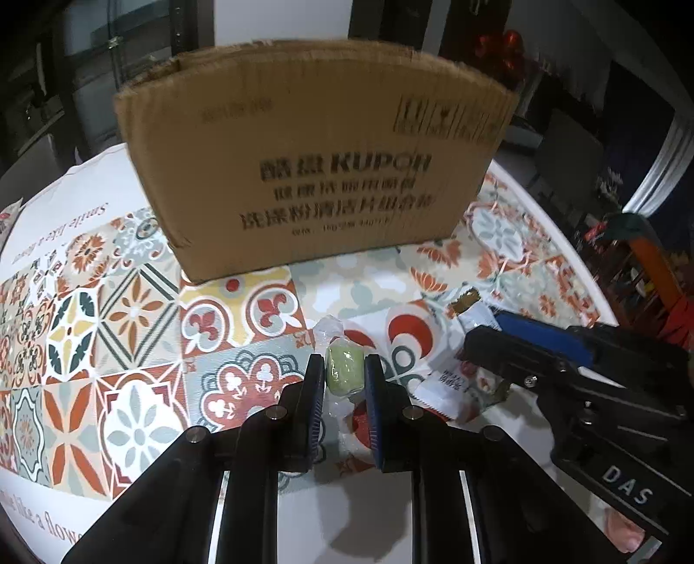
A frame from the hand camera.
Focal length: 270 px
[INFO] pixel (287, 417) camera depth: 0.078 metres
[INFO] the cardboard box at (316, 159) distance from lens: 0.127 metres
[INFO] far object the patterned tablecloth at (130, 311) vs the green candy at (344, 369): The patterned tablecloth
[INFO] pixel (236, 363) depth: 0.159 metres
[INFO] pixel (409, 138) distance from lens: 0.127 metres
